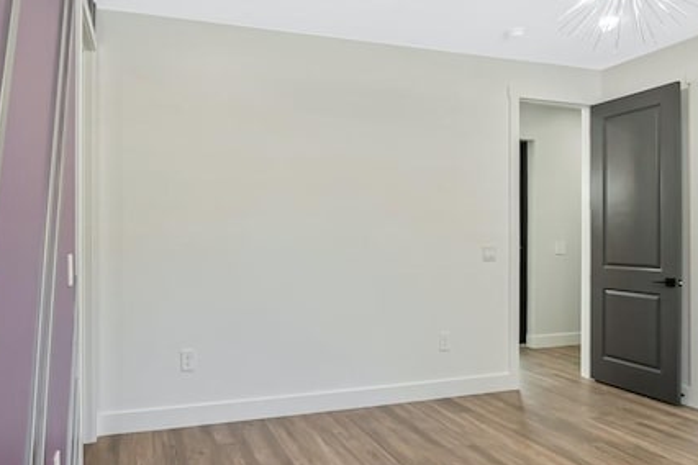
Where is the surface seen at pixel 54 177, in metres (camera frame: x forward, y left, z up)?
(1.70, 1.01, 0.19)

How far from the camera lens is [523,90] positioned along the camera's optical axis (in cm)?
421

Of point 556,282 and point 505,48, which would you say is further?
point 556,282

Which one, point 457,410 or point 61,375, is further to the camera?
point 457,410

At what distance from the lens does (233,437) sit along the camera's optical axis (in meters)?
3.01

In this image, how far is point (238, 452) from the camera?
2.81 meters

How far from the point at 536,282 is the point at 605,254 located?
1505 mm

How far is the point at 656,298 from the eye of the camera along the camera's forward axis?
12.9 ft

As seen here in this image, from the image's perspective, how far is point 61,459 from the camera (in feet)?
5.98

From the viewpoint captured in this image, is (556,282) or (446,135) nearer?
(446,135)

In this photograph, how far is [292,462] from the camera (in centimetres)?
271

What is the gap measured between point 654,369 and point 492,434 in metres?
1.58

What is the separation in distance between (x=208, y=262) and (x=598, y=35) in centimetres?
312

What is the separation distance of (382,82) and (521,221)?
2.89m

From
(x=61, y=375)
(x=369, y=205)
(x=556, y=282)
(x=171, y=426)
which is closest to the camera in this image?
(x=61, y=375)

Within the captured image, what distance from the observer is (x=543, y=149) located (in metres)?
5.80

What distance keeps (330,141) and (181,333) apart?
1.63 m

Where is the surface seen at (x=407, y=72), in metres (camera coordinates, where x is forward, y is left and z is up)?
(3.82, -0.42, 1.19)

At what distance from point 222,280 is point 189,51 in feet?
4.91

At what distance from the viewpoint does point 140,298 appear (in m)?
3.08

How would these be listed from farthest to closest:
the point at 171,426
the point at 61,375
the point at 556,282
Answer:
1. the point at 556,282
2. the point at 171,426
3. the point at 61,375

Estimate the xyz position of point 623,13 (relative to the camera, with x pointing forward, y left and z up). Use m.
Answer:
(3.35, -1.73, 1.39)

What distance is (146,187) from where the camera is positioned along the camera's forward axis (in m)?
3.11
